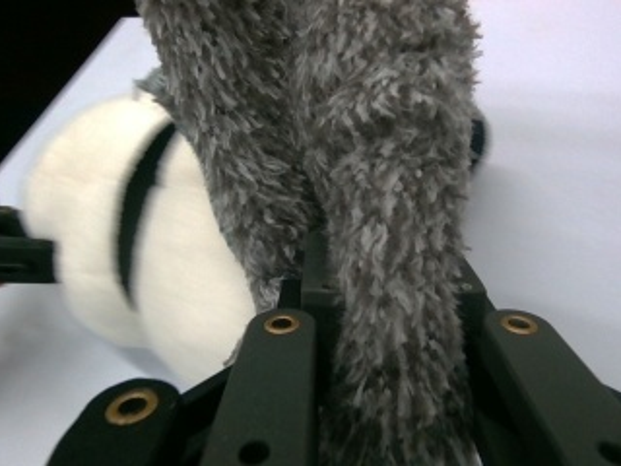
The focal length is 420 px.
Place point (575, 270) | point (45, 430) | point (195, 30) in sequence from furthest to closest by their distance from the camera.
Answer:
point (45, 430) → point (575, 270) → point (195, 30)

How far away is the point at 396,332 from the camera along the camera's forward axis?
6.9cm

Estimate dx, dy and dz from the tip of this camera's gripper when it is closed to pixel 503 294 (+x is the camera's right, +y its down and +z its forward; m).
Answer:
(0.074, 0.022, 0.081)

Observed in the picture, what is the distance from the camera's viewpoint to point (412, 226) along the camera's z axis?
2.75 inches

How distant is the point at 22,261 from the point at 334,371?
20.9 cm

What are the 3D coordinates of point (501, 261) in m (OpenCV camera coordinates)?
(0.093, 0.014, 0.199)

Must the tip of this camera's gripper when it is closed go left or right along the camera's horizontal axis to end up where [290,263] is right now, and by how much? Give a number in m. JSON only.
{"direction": "left", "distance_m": 0.022}

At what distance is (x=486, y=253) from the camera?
0.20 metres

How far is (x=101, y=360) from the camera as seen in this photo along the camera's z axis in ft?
0.95

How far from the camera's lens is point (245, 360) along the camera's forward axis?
0.07 metres

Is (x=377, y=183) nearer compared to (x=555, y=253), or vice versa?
(x=377, y=183)

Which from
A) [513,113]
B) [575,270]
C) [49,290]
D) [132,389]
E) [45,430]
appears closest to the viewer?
[132,389]

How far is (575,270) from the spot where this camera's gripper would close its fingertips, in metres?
0.13

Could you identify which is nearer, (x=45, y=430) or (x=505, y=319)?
(x=505, y=319)

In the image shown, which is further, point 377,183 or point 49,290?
point 49,290

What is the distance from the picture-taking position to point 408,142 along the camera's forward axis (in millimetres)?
70

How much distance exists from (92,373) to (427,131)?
0.29 meters

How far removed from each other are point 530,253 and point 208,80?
0.17m

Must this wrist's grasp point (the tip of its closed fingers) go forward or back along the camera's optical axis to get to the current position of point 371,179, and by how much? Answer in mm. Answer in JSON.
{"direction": "back", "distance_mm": 39}

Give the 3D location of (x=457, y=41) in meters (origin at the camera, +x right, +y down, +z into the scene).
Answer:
(0.025, -0.032, 0.069)

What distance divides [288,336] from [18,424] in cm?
31.6

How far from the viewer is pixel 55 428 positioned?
0.915ft

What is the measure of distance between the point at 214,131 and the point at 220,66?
0.045 feet

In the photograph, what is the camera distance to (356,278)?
0.240 ft

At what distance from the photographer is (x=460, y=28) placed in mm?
69

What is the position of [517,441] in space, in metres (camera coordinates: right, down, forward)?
(0.031, 0.032, 0.061)

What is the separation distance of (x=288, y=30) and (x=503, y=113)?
7.47 inches
